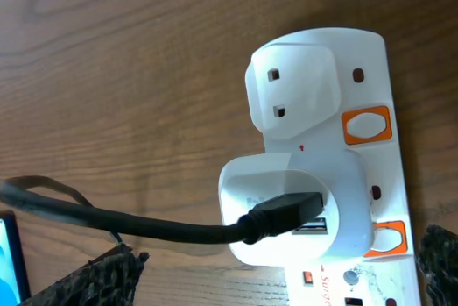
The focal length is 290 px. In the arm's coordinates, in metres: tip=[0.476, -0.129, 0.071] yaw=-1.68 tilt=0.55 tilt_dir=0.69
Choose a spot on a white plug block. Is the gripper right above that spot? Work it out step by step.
White plug block: pixel (298, 92)
Spot straight below the gripper: (288, 240)
Error right in the picture ≈ -0.006 m (measured parallel to the ground, though from here the point appears right of the landing spot)
Error up in the picture ≈ 0.064 m
Picture right, in the arm's axes = (cos(yaw), sin(yaw)) = (cos(-1.68), sin(-1.68)) = (-0.109, -0.994)
Picture up, in the arm's axes = (-sin(yaw), cos(yaw)) = (0.994, -0.109)
Move = error right · picture right + error up · picture up = -0.006 · (-0.109, -0.994) + 0.064 · (0.994, -0.109) = (0.064, -0.001) m
New position = tip + move = (0.476, -0.129) + (0.064, -0.001) = (0.540, -0.130) m
Distance to move = √(0.064² + (-0.001)²) = 0.064 m
Lined up (within 0.02 m)? 0.064 ≥ 0.02, so no
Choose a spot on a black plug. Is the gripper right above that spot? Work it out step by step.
Black plug: pixel (285, 211)
Spot straight below the gripper: (288, 240)
Error right in the picture ≈ 0.009 m
Error up in the picture ≈ 0.018 m
Picture right, in the arm's axes = (cos(yaw), sin(yaw)) = (cos(-1.68), sin(-1.68)) = (-0.109, -0.994)
Picture up, in the arm's axes = (-sin(yaw), cos(yaw)) = (0.994, -0.109)
Move = error right · picture right + error up · picture up = 0.009 · (-0.109, -0.994) + 0.018 · (0.994, -0.109) = (0.017, -0.011) m
New position = tip + move = (0.476, -0.129) + (0.017, -0.011) = (0.493, -0.140) m
Distance to move = √(0.017² + (-0.011)²) = 0.02025 m
Lined up (within 0.02 m)? 0.02025 ≥ 0.02, so no
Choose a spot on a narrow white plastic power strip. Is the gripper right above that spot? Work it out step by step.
Narrow white plastic power strip: pixel (366, 285)
Spot straight below the gripper: (288, 240)
Error right in the picture ≈ 0.027 m
Error up in the picture ≈ -0.030 m
Picture right, in the arm's axes = (cos(yaw), sin(yaw)) = (cos(-1.68), sin(-1.68)) = (-0.109, -0.994)
Picture up, in the arm's axes = (-sin(yaw), cos(yaw)) = (0.994, -0.109)
Move = error right · picture right + error up · picture up = 0.027 · (-0.109, -0.994) + (-0.030) · (0.994, -0.109) = (-0.033, -0.024) m
New position = tip + move = (0.476, -0.129) + (-0.033, -0.024) = (0.443, -0.153) m
Distance to move = √((-0.033)² + (-0.024)²) = 0.041 m
Lined up (within 0.02 m)? 0.041 ≥ 0.02, so no
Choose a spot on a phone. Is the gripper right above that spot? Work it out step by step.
Phone: pixel (10, 289)
Spot straight below the gripper: (288, 240)
Error right in the picture ≈ -0.364 m
Error up in the picture ≈ -0.136 m
Picture right, in the arm's axes = (cos(yaw), sin(yaw)) = (cos(-1.68), sin(-1.68)) = (-0.109, -0.994)
Picture up, in the arm's axes = (-sin(yaw), cos(yaw)) = (0.994, -0.109)
Move = error right · picture right + error up · picture up = -0.364 · (-0.109, -0.994) + (-0.136) · (0.994, -0.109) = (-0.096, 0.377) m
New position = tip + move = (0.476, -0.129) + (-0.096, 0.377) = (0.380, 0.248) m
Distance to move = √((-0.096)² + 0.377²) = 0.389 m
Lined up (within 0.02 m)? 0.389 ≥ 0.02, so no
